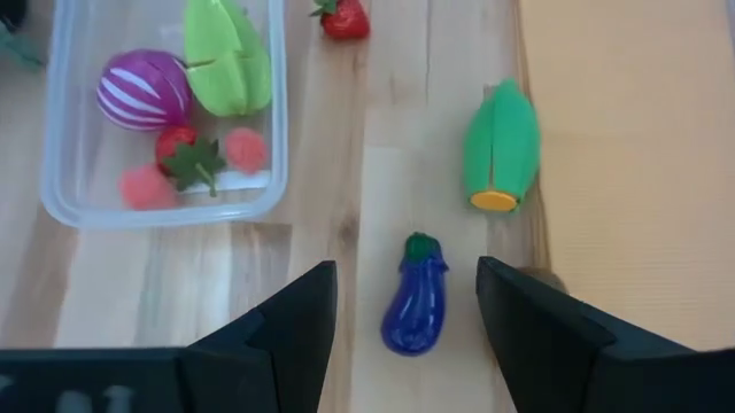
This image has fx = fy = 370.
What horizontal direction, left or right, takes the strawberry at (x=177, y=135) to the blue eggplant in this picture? right
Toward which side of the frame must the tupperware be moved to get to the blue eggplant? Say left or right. right
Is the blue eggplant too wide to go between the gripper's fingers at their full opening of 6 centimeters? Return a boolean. false
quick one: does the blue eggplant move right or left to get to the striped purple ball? left
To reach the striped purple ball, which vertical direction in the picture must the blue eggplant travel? up
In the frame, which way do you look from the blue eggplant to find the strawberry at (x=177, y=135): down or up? up
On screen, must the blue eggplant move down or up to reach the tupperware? up
